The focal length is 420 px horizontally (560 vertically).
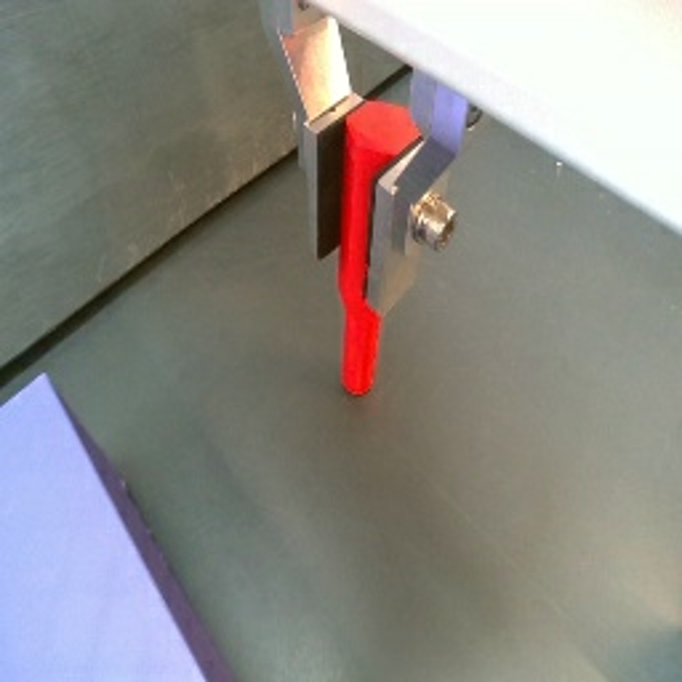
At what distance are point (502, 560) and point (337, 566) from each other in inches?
2.51

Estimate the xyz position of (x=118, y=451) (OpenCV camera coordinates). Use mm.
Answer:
(-98, 37, 189)

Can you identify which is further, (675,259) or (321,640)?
(675,259)

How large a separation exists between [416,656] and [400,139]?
5.20 inches

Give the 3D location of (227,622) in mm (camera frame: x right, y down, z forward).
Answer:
(-39, 77, 153)

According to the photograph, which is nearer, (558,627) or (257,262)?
(558,627)

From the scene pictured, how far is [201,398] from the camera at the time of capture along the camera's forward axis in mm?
201

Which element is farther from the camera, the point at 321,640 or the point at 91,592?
the point at 321,640

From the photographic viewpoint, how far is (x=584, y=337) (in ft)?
0.686

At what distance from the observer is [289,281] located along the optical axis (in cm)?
23.6

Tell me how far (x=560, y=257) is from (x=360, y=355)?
0.434ft

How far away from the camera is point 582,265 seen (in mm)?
233

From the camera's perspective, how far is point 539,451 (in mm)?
181

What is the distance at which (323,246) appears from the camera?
16.1 cm

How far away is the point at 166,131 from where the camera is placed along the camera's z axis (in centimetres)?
24.4

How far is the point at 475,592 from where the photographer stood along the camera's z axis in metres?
0.155

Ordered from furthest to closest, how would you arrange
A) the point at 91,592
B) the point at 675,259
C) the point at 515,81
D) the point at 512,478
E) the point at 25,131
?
1. the point at 675,259
2. the point at 25,131
3. the point at 512,478
4. the point at 91,592
5. the point at 515,81

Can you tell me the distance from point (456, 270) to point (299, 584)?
151 mm

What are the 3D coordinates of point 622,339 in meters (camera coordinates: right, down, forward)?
(0.145, -0.002, 0.207)

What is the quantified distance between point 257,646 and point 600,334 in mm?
193

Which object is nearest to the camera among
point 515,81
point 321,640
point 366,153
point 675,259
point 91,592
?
point 515,81

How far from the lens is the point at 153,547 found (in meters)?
0.150

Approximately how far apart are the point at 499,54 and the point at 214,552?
0.158m
